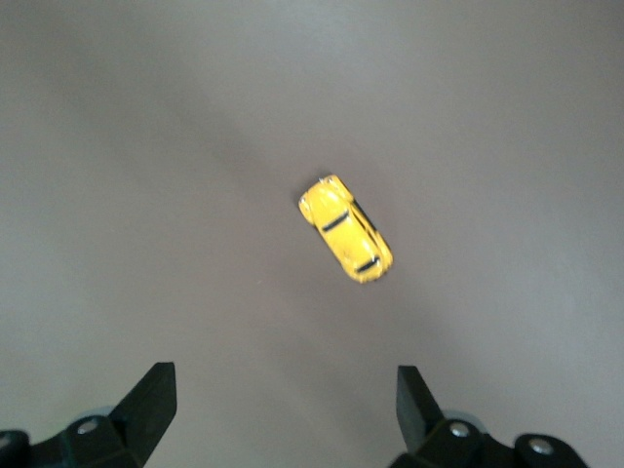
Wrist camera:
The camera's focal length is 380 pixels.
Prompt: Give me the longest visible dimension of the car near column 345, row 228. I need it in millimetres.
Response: 107 mm

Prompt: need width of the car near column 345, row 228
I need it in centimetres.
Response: 4.5 cm

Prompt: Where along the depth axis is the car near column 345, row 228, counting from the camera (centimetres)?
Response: 33.5 cm

